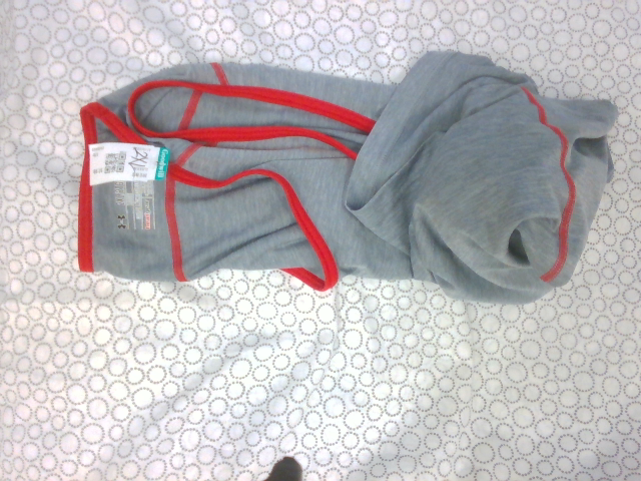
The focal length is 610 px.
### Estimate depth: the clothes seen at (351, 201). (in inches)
In this image, the depth of the clothes seen at (351, 201) is roughly 19.1 inches.

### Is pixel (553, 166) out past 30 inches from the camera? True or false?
false

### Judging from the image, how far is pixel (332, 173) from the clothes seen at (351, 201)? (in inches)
Pixel (332, 173) and the clothes seen at (351, 201) sit about 1.1 inches from each other.

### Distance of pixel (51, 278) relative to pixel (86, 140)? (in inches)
As the crow flies, pixel (86, 140) to pixel (51, 278) is 4.5 inches.

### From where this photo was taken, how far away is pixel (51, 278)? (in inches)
The z-distance from the camera to pixel (51, 278) is 19.6 inches.

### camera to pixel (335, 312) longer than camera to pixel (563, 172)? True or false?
true

